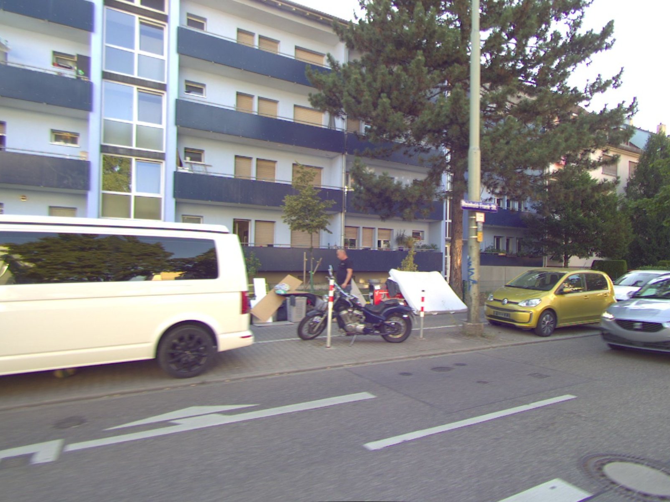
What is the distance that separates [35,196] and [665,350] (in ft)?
62.7

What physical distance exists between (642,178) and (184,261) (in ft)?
112

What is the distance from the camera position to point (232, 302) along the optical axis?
19.4 ft

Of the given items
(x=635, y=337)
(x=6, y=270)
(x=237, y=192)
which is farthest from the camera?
(x=237, y=192)

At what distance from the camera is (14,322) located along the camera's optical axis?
15.7 feet

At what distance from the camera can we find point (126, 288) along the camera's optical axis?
5308mm

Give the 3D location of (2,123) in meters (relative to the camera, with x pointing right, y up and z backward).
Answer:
(-11.55, 4.27, -15.28)

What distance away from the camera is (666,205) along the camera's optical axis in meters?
16.2

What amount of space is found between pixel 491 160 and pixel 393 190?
2921 millimetres

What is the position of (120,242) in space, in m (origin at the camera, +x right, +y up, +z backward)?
(-2.67, 0.10, -5.37)

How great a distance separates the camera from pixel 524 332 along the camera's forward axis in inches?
351

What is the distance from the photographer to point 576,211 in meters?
21.1

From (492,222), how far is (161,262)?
23823 mm

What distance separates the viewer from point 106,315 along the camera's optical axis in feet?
17.0

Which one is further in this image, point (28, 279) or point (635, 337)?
point (635, 337)

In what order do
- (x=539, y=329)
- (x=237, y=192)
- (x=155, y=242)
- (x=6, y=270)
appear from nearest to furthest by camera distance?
(x=6, y=270)
(x=155, y=242)
(x=539, y=329)
(x=237, y=192)

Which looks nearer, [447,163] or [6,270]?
[6,270]

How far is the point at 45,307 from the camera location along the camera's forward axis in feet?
16.1

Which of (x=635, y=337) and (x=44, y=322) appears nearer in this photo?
(x=44, y=322)

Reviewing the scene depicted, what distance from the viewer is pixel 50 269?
16.2ft

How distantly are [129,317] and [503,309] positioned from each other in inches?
296

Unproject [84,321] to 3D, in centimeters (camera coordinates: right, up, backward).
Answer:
(-294, -80, -509)

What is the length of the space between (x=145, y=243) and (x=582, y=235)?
24.3 meters
